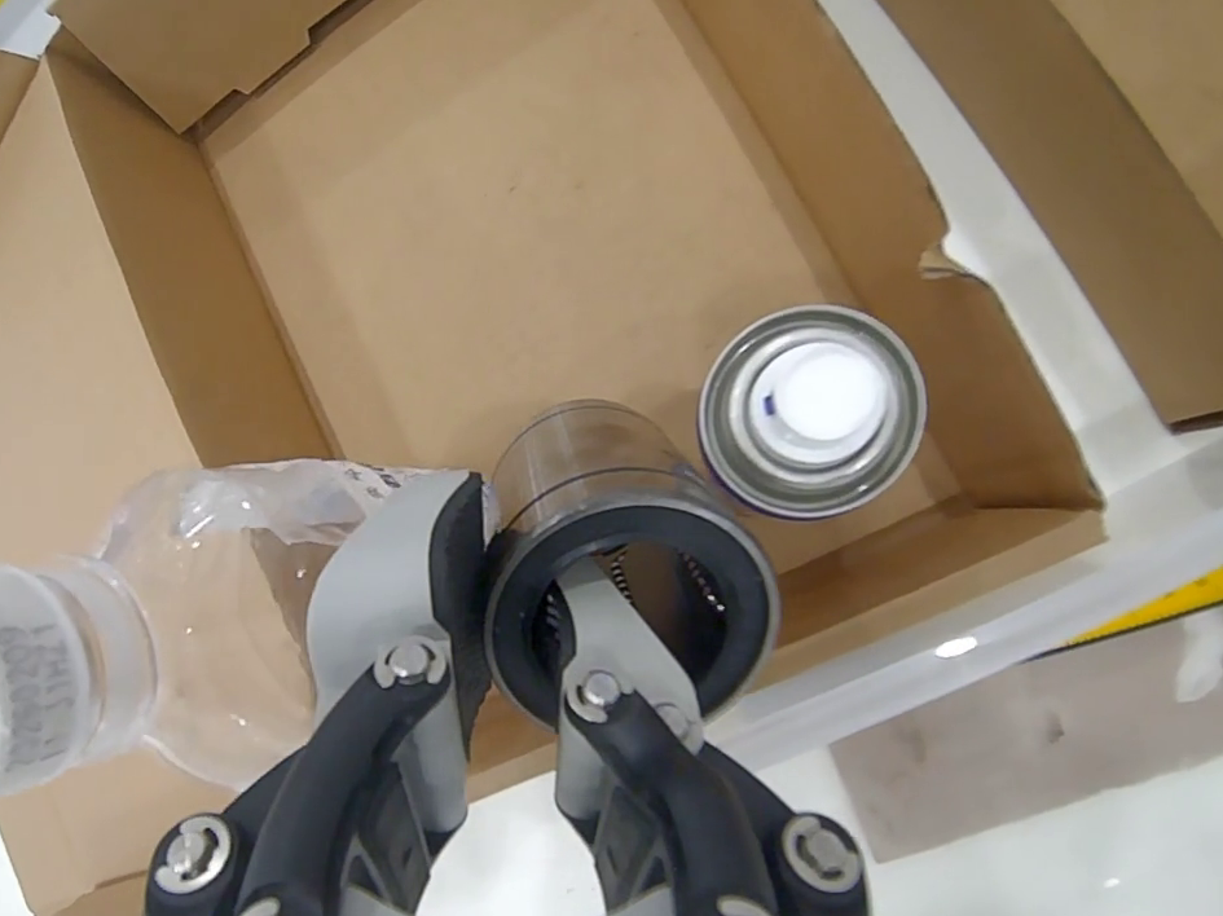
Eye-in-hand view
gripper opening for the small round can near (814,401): 4.3 centimeters.
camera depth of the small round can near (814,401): 10.6 centimeters.
